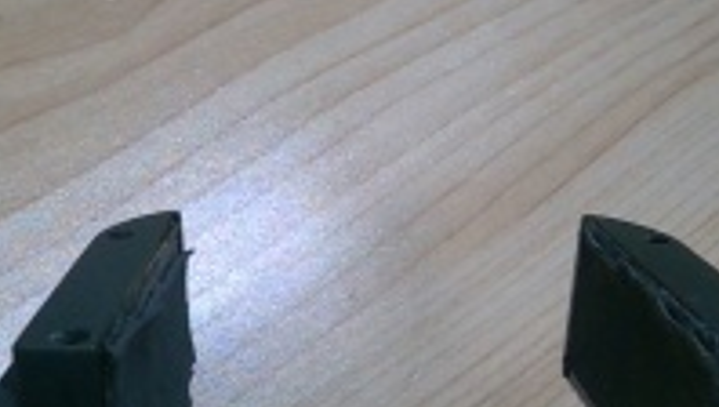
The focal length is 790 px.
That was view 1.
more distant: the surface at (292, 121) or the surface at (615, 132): the surface at (615, 132)
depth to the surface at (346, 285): 13.5 cm
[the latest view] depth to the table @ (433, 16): 17.4 cm
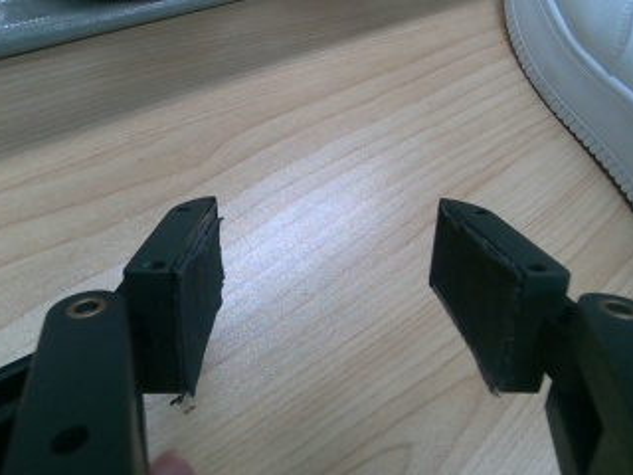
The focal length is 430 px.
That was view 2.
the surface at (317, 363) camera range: 14.1 cm
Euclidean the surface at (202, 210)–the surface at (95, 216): 6.9 cm
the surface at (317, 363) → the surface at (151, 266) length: 8.1 cm
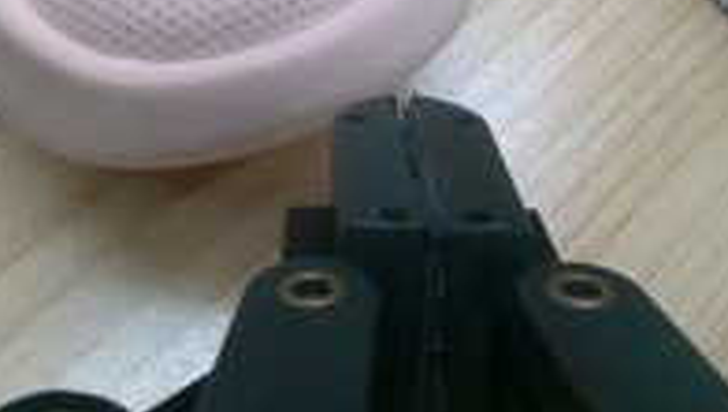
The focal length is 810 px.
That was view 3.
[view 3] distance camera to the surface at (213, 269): 14.8 cm
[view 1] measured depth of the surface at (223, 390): 11.9 cm
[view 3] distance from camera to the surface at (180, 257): 14.9 cm
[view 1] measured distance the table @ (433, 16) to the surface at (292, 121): 4.5 cm
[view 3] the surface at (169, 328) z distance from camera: 14.3 cm
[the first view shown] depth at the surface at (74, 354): 7.0 cm
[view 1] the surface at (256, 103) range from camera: 14.8 cm
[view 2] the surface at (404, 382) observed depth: 14.6 cm
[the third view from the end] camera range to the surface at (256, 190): 13.9 cm
